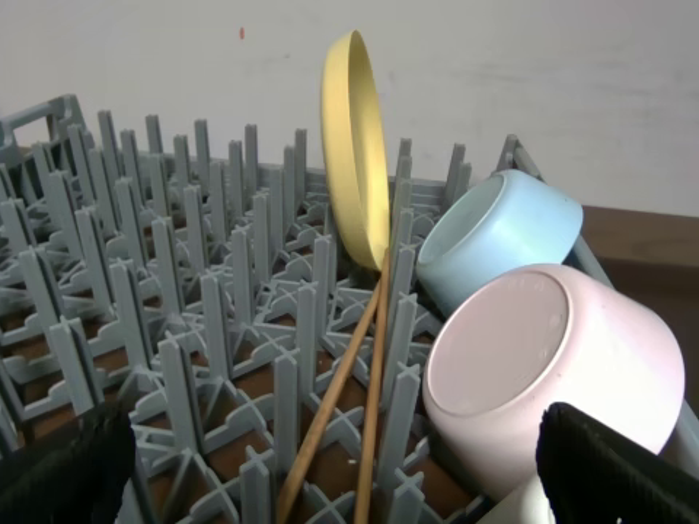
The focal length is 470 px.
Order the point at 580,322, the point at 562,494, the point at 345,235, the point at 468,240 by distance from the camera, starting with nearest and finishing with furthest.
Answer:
1. the point at 562,494
2. the point at 580,322
3. the point at 468,240
4. the point at 345,235

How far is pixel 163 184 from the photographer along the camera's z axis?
0.51m

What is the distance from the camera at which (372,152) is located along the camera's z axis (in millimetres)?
450

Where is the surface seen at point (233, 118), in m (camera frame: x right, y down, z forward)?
(-0.146, -0.180, 0.586)

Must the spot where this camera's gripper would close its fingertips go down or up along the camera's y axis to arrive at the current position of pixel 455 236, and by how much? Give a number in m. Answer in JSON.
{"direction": "up", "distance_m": 0.050}

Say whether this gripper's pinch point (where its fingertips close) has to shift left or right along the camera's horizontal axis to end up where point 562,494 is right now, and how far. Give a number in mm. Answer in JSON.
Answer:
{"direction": "right", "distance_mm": 43}

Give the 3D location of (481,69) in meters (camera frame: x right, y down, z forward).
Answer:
(0.146, -0.215, 0.532)

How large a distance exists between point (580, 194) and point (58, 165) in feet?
1.99

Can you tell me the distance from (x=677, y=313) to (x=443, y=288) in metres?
0.25

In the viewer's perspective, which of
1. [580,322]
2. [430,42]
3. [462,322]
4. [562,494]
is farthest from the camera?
[430,42]

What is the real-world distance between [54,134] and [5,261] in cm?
17.3

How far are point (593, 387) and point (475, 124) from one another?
43.8 cm

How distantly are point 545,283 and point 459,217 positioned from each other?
0.365 ft

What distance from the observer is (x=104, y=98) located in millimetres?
588

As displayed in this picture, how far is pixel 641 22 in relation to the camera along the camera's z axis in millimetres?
496

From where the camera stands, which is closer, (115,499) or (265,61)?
(115,499)

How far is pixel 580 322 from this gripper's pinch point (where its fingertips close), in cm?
13.9

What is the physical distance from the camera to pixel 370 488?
232mm

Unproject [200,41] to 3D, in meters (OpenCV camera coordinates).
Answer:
(-0.175, -0.258, 0.543)

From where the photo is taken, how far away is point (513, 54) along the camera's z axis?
0.52m

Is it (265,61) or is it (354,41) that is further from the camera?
(265,61)

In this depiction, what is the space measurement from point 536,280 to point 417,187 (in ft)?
1.07

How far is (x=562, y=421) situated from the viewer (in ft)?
0.28

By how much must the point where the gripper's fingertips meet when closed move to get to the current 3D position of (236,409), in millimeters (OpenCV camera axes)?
(-58, 49, 167)

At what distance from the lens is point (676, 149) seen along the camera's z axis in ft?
1.82

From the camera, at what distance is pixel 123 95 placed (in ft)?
1.92

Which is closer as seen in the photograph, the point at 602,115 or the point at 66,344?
the point at 66,344
